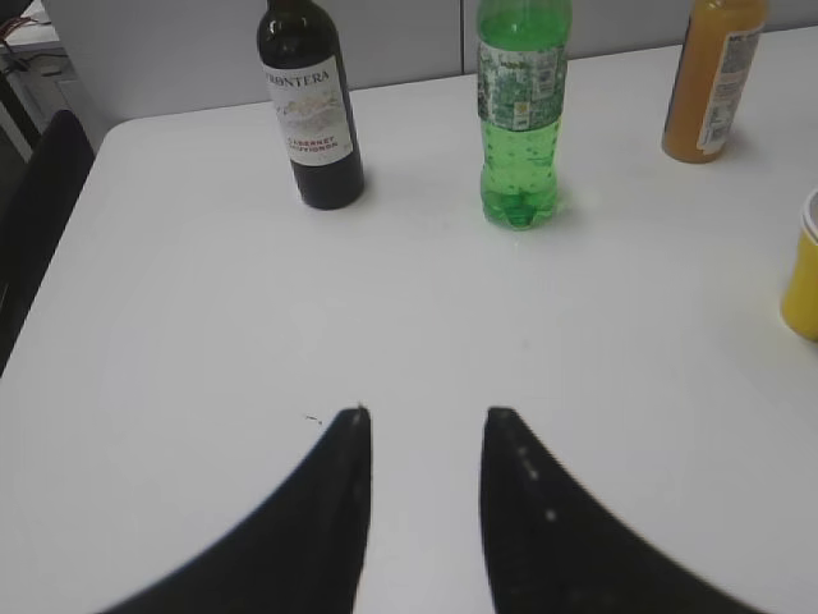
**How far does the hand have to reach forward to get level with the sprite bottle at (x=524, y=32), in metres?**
Looks like 0.336 metres.

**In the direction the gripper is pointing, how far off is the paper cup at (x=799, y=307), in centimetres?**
28.7 centimetres ahead.

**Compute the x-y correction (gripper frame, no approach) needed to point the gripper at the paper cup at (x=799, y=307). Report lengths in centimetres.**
Aligning the claw with the paper cup at (x=799, y=307) in the gripper frame takes 25.0 centimetres right and 8.5 centimetres down.

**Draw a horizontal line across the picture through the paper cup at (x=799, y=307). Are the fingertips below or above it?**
The fingertips appear below the paper cup at (x=799, y=307) in the picture.

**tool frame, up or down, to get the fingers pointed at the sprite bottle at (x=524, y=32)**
For pointing at the sprite bottle at (x=524, y=32), the required vertical shift in the gripper's own frame is up.

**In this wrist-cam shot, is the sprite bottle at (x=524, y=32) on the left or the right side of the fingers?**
Right, as far as I can tell.

